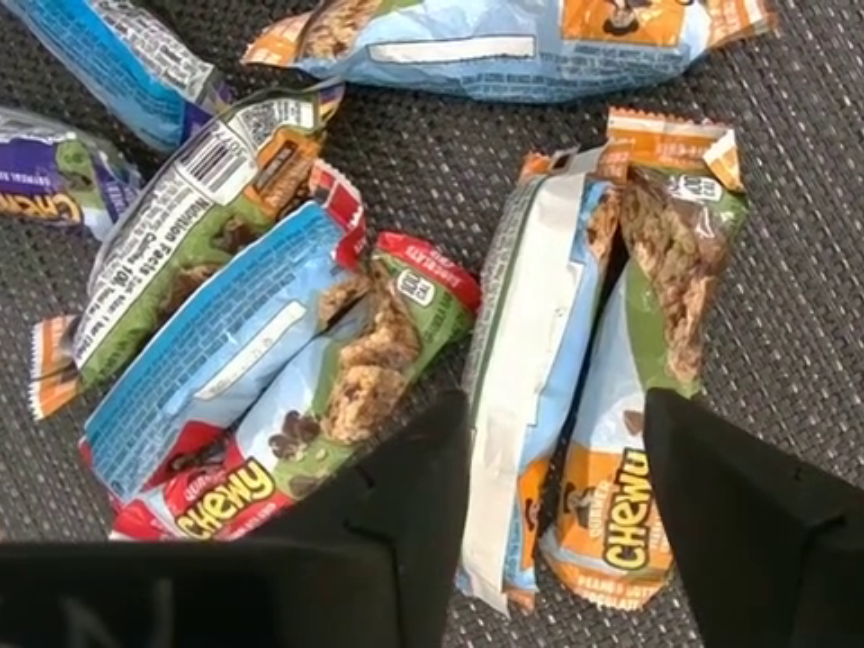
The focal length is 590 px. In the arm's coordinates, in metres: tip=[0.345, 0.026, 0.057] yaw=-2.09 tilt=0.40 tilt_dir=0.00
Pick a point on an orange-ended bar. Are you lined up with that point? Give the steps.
Orange-ended bar: at (654, 306)
Going straight down, the gripper lands at: (592, 387)
Error right in the image ≈ 0.017 m
Error up in the image ≈ 0.021 m
Image right, in the arm's axes = (cos(yaw), sin(yaw)) = (cos(-2.09), sin(-2.09)) = (-0.496, -0.868)
Image up, in the arm's axes = (-sin(yaw), cos(yaw)) = (0.868, -0.496)
Move = error right * image right + error up * image up = 0.017 * (-0.496, -0.868) + 0.021 * (0.868, -0.496) = (0.010, -0.025) m
New position = tip + move = (0.345, 0.026) + (0.010, -0.025) = (0.355, 0.001) m
Length of the move = sqrt(0.010^2 + (-0.025)^2) = 0.027 m
Lined up (within 0.02 m)? 0.027 >= 0.02, so no
